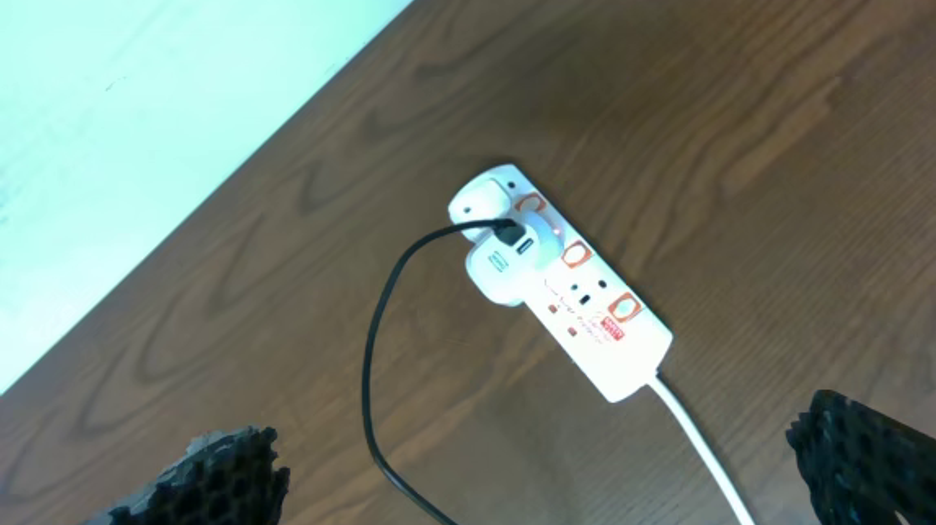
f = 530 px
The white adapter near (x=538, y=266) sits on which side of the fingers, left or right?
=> right
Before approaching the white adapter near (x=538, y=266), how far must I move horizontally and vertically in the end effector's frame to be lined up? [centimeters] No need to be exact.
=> right: 1 cm / down: 9 cm
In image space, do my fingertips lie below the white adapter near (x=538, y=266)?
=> yes
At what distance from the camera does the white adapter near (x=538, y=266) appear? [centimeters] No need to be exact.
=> 38 cm
